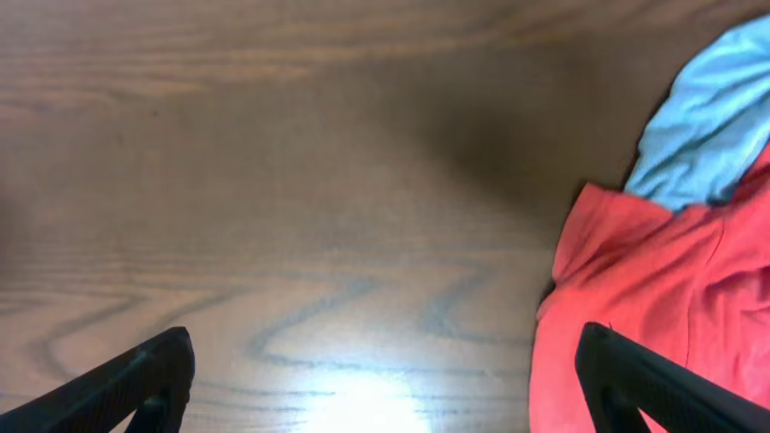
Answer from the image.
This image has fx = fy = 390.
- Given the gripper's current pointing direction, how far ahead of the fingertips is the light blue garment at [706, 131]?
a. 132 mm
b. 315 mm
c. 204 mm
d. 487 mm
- c.
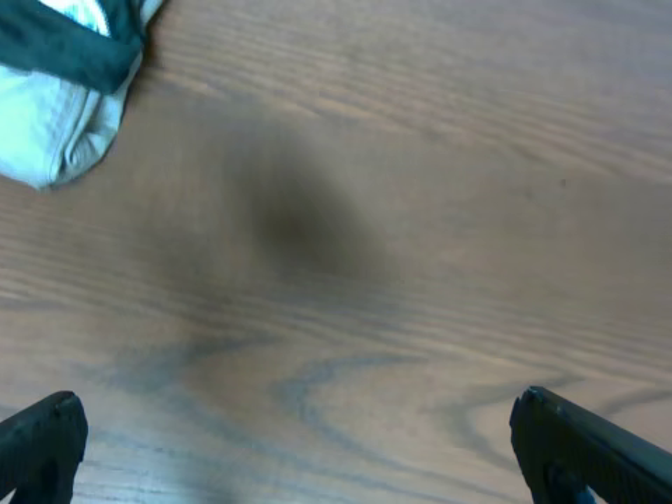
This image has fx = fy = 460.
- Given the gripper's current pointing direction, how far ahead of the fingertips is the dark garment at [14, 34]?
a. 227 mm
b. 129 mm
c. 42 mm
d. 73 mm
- a.
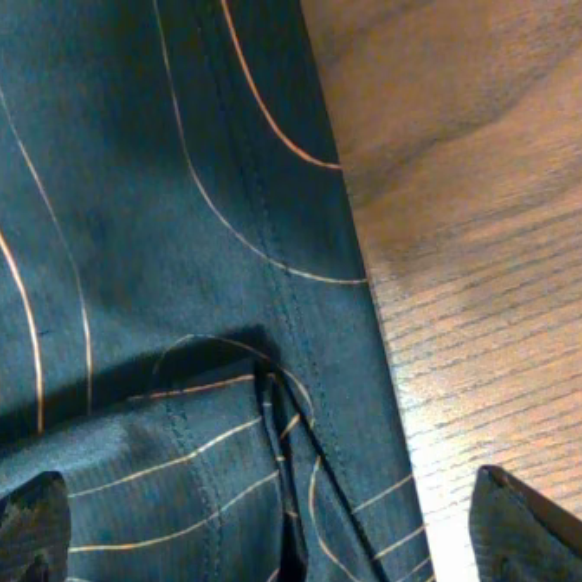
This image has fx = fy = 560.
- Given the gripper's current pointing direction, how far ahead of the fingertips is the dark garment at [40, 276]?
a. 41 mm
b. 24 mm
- a.
